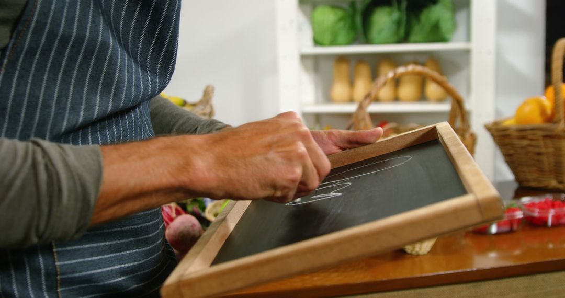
Operator: With the gripper opened to 0.1 ft, will the orange fruit at (534,111) fit between the fingers?
A: Yes
B: No
Robot: B
Operator: Is the breadth of the beetroot at (183,232) smaller than 0.11 ft?
A: No
B: Yes
Robot: A
Operator: Seen from the camera, which is farther off, the beetroot at (183,232) or the butternut squash at (341,81)?
A: the butternut squash
B: the beetroot
Robot: A
Operator: which one closer to camera, the orange fruit at (534,111) or the clear plastic berry container at (504,222)?
A: the clear plastic berry container
B: the orange fruit
Robot: A
